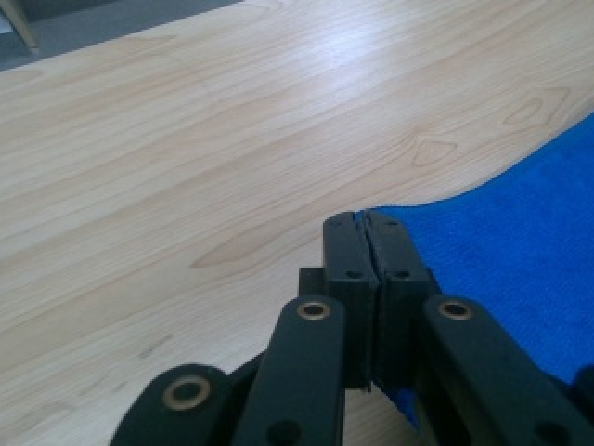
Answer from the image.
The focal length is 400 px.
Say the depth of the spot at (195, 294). Approximately 18cm
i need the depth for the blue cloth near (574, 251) Approximately 18cm
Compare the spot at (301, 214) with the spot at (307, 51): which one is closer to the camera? The spot at (301, 214)
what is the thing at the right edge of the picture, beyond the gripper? it's a piece of fabric that looks like a towel or cloth.
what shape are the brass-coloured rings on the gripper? they're round, like small circles with a hole in the middle.
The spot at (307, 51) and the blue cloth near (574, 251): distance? Approximately 20cm
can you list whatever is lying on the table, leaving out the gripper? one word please cloth
